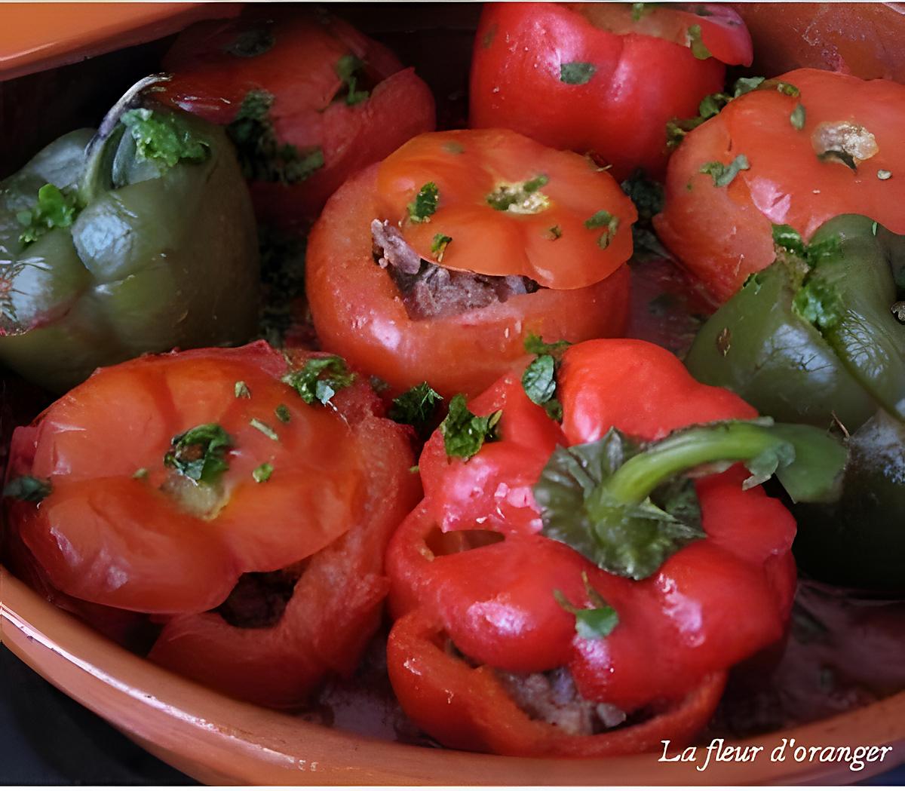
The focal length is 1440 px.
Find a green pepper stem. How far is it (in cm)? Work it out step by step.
Location: (679, 460)
Edge pixels: (587, 500), (768, 427)
Apparent span = √((768 - 587)² + (500 - 427)²) = 195 px
Actual span ≈ 3.8 cm
Distance from the camera = focal length · actual span / apparent span = 1440 · 3.8 / 195 = 28.1 cm
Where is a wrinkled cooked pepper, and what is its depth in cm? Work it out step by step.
Location: (593, 554)
Edge pixels: (412, 717), (753, 412)
Apparent span = √((753 - 412)² + (717 - 412)²) = 457 px
Actual span ≈ 9.4 cm
Distance from the camera = focal length · actual span / apparent span = 1440 · 9.4 / 457 = 29.6 cm
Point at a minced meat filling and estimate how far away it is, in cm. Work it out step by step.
Location: (438, 280)
Edge pixels: (375, 256), (530, 292)
Apparent span = √((530 - 375)² + (292 - 256)²) = 159 px
Actual span ≈ 3.9 cm
Distance from the camera = focal length · actual span / apparent span = 1440 · 3.9 / 159 = 35.3 cm
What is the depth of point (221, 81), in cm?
38.6
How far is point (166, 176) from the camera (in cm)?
34.4
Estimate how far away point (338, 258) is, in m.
0.363
